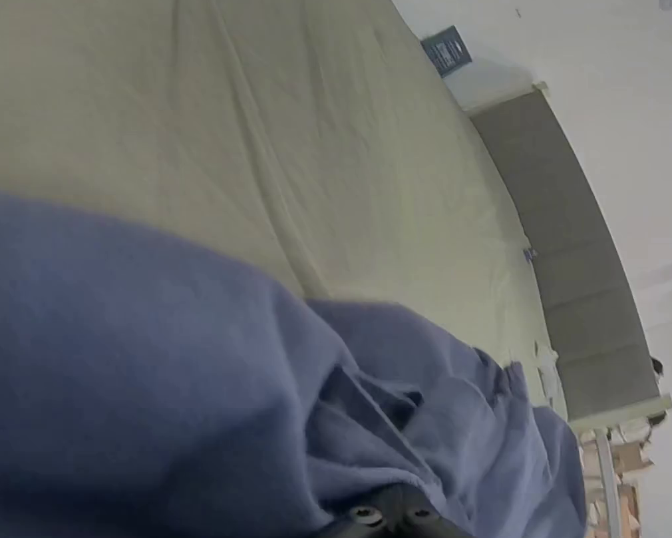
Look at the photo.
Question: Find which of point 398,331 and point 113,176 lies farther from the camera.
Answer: point 398,331

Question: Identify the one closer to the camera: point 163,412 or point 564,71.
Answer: point 163,412

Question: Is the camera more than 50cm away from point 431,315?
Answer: no

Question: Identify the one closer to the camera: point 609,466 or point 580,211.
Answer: point 609,466

